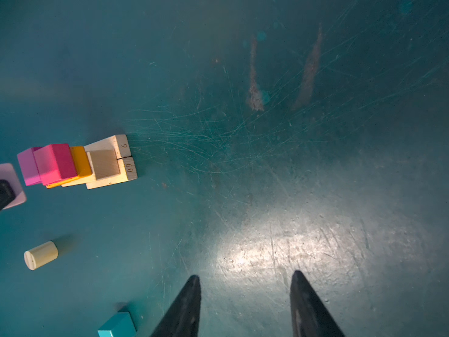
If a divider is placed between the tan cylinder at 42,254 and the teal cube at 117,330, on which side of it in the image does the tan cylinder at 42,254 end up, left or right?
left

If I'm looking into the lens and want the teal cube at 117,330 moved next to the tan cylinder at 42,254, do I move it to my left or right?
right

Moving at the same steady speed straight from the camera, which could the gripper reach first, the tan cylinder at 42,254 or the magenta cube at 54,163?
the magenta cube

If the image is revealed gradually from the bottom up, which of the teal cube at 117,330 or the tan cylinder at 42,254 appears first?
the teal cube

If the camera's view of one object were obstructed by the other after lining them up, which would be getting obstructed, the magenta cube at 54,163 or the tan cylinder at 42,254?
the tan cylinder

